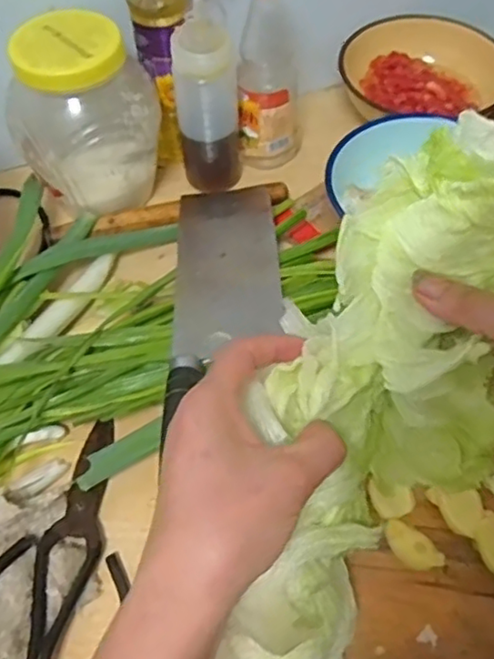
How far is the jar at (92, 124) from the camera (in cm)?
58.7
